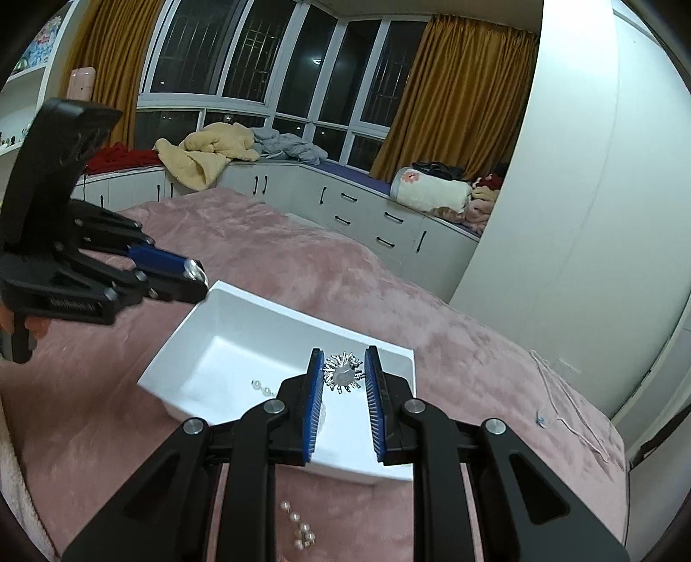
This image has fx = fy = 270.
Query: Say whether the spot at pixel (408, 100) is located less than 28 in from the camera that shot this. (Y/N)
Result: N
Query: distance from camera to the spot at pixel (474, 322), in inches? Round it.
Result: Roughly 25 in from the viewpoint.
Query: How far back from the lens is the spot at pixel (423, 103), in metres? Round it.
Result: Estimated at 1.56 m.
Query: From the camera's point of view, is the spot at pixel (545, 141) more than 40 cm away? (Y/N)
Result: Y
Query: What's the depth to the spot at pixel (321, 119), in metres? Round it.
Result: Looks like 2.37 m.
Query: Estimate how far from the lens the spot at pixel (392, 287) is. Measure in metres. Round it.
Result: Somewhere near 0.66 m.
